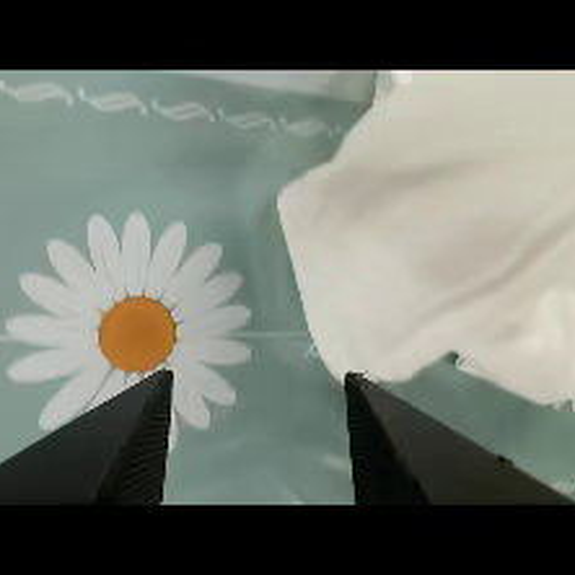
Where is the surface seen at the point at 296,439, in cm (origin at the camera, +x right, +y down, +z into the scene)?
(0.5, 8.3, 33.8)

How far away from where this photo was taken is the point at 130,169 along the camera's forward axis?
0.297m

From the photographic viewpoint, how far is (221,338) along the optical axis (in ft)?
1.042

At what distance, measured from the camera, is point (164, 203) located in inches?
11.99

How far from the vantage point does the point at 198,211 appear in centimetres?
31.2

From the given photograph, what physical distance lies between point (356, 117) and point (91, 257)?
16.6 centimetres

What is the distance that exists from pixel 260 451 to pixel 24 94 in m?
0.209

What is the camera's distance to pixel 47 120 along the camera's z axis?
281 millimetres

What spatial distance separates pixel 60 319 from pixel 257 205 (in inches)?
4.50

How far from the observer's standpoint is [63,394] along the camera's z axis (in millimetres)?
283

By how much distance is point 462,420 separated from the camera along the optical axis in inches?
15.19

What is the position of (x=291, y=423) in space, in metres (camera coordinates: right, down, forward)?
(0.002, 0.074, 0.336)

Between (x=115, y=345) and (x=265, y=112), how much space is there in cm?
14.3

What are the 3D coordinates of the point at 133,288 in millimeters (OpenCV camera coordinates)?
(-74, 1, 298)

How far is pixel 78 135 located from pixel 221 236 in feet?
0.272

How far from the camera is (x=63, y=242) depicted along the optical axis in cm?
28.4

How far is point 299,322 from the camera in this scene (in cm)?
33.7

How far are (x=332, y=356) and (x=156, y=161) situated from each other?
0.135 m
